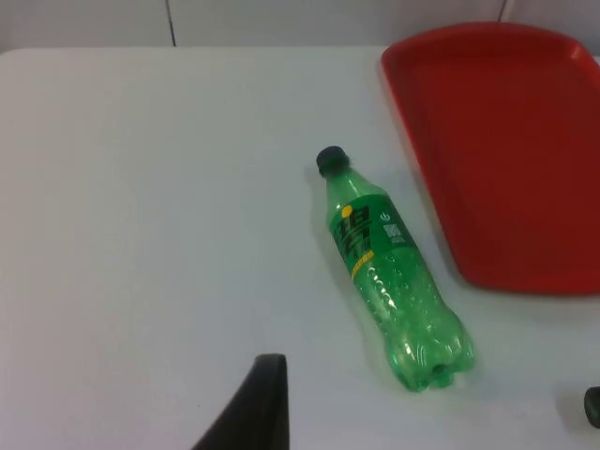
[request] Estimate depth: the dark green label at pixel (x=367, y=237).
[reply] About 46.1 cm.
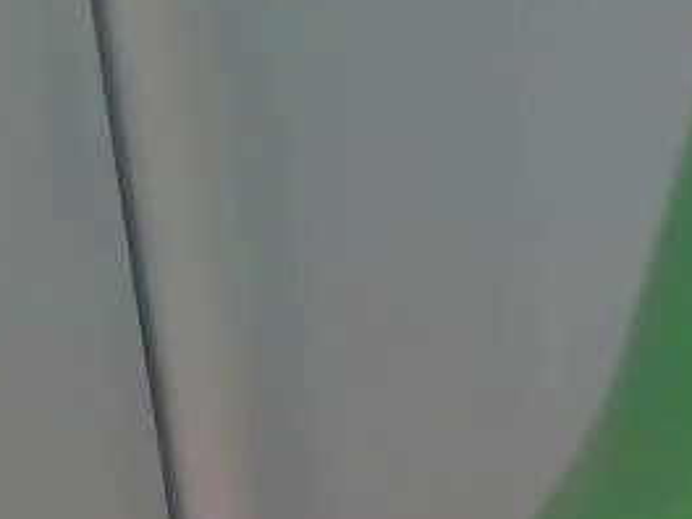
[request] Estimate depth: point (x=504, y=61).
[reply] About 28.4 cm.
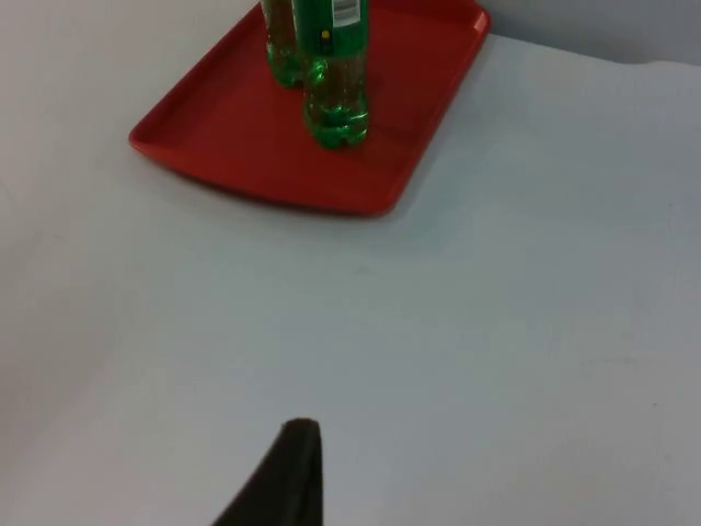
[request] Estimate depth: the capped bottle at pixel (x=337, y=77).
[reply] About 55.7 cm.
